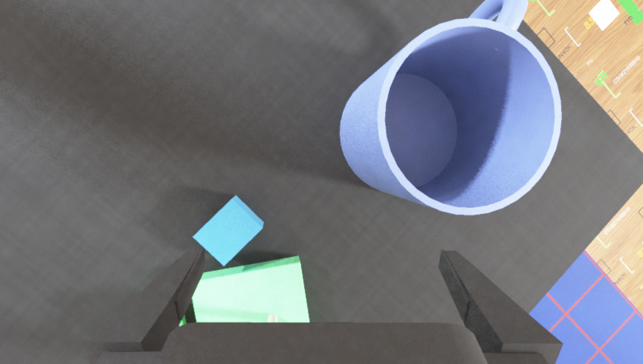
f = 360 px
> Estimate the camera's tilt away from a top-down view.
8 degrees
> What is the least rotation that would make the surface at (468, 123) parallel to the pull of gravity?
0 degrees
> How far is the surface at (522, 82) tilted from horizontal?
90 degrees
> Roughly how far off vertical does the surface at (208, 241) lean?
90 degrees
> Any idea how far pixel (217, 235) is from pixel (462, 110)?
162 millimetres
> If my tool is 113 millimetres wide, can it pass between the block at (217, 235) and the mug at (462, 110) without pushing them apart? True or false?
false
